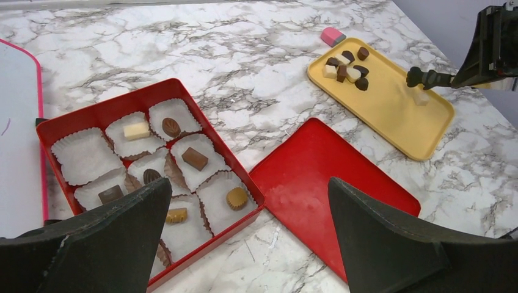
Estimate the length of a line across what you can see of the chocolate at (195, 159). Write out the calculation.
Actual span ≈ 3.8 cm
Edge pixels: (184, 152), (205, 165)
Span in the image = sqrt((205 - 184)^2 + (165 - 152)^2) = 25 px
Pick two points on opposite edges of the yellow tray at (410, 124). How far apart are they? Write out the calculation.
Actual span ≈ 31.2 cm
Edge pixels: (323, 54), (441, 138)
Span in the image = sqrt((441 - 323)^2 + (138 - 54)^2) = 145 px
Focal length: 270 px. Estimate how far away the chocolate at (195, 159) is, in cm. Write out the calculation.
Depth = focal length * actual span / span in the image = 270 * 3.8 / 25 = 41.0 cm
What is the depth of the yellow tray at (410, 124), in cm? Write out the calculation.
Depth = focal length * actual span / span in the image = 270 * 31.2 / 145 = 58.1 cm
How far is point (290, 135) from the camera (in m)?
0.475
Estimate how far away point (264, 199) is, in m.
0.343
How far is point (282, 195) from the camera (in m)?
0.417
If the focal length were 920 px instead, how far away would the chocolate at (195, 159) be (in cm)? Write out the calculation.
Depth = focal length * actual span / span in the image = 920 * 3.8 / 25 = 139.8 cm
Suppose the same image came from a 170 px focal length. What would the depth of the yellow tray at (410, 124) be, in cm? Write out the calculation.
Depth = focal length * actual span / span in the image = 170 * 31.2 / 145 = 36.6 cm
